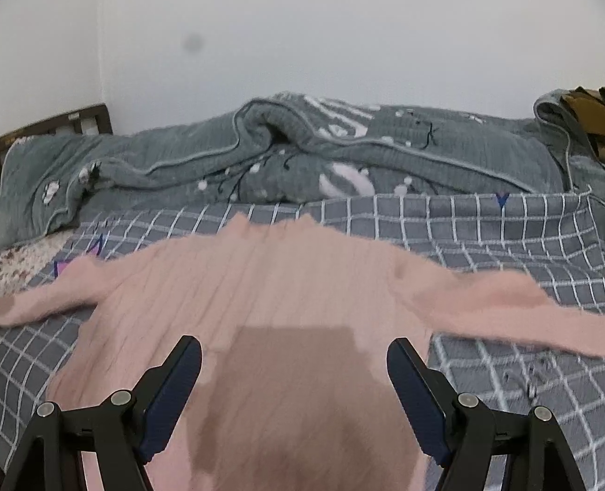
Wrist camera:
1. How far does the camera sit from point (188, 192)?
527 millimeters
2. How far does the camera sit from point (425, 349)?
228 millimeters
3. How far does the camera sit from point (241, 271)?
348 millimeters
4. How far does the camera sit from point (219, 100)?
864 millimeters
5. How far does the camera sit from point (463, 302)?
263 millimeters
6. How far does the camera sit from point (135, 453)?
47 millimeters
